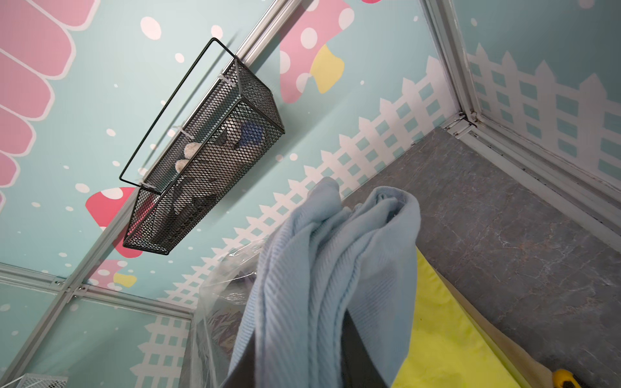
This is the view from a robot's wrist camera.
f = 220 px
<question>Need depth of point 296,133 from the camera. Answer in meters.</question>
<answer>0.541 meters</answer>
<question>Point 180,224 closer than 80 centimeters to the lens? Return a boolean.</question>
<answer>true</answer>
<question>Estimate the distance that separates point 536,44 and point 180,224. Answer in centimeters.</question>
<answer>62.5 centimeters</answer>
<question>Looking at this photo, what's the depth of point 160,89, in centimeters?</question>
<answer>43.8 centimeters</answer>
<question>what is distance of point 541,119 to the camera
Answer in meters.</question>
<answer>0.376 meters</answer>
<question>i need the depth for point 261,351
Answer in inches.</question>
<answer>2.5 inches</answer>
